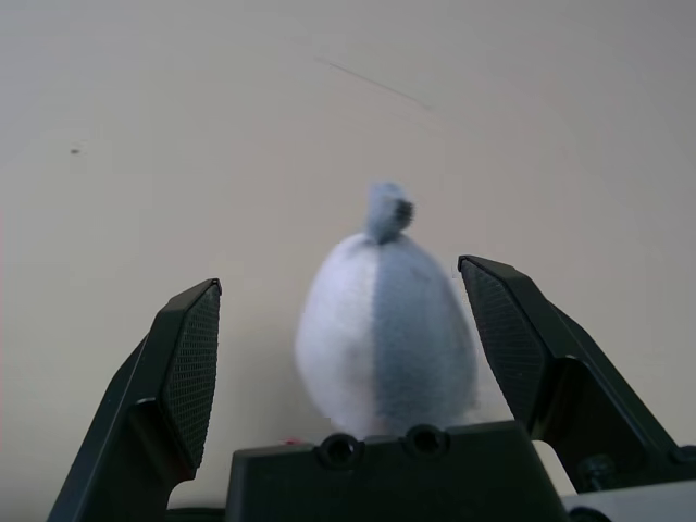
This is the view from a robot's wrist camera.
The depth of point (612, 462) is 7.1 cm.
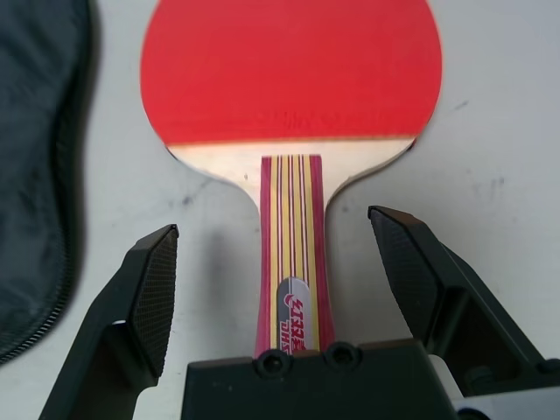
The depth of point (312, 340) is 13.2 cm.
